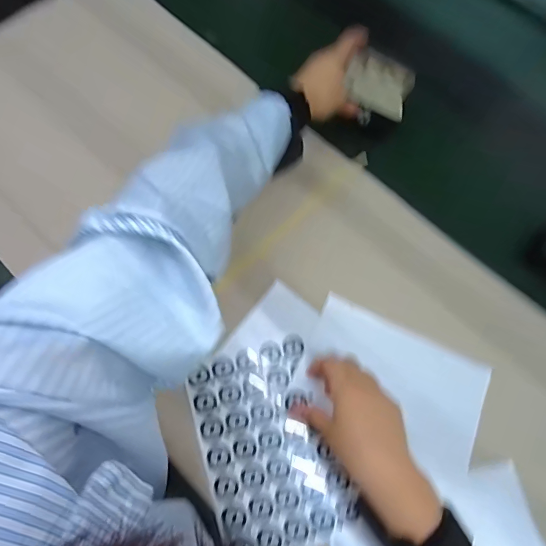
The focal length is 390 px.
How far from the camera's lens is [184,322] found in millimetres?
214

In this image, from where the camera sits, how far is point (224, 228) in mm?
284

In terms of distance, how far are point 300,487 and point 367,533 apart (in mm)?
67

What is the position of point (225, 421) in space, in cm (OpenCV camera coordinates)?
(-4.5, 14.1, 35.7)

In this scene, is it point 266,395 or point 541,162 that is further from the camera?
point 541,162

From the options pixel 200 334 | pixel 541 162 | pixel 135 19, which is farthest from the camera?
pixel 541 162

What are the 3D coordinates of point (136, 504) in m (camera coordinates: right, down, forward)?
(-0.064, 0.109, 0.175)

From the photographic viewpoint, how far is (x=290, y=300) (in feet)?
1.312

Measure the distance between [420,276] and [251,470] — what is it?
276mm

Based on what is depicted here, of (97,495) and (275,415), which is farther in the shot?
(275,415)

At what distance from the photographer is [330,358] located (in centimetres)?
35.2

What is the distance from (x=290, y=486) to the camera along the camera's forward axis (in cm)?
33.8

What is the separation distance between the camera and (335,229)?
1.502 feet

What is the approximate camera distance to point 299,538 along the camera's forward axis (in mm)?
323

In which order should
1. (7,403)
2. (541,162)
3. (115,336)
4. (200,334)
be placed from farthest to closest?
(541,162), (200,334), (115,336), (7,403)

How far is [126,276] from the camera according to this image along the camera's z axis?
20.8 cm

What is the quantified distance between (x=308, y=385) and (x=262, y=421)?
56 mm

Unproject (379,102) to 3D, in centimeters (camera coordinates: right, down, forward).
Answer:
(12.9, -20.7, 48.0)

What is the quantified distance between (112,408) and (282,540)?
0.234 m

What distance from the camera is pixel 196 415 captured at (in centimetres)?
35.5

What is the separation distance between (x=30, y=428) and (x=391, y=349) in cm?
33.5

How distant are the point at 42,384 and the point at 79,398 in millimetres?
18

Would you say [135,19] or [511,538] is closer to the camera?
[511,538]
